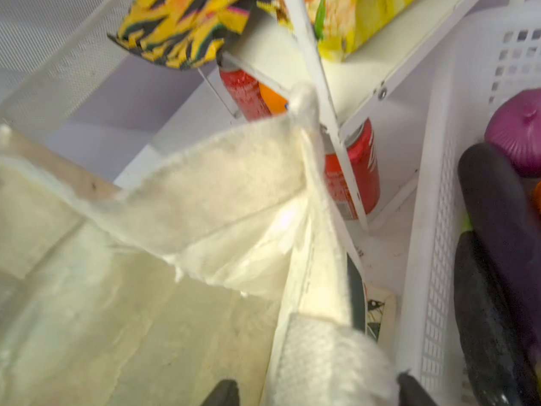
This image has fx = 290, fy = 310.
(1) Should the gripper translate right or left in the image frame to increase separation from the purple onion @ (539, 124)?
Solution: left
(2) where is the purple onion @ (539, 124) relative to the can @ (359, 145) in camera left/right, up/down, forward/back terms? Use cm.
Solution: 14.8 to the right, 1.8 up, 0.5 forward
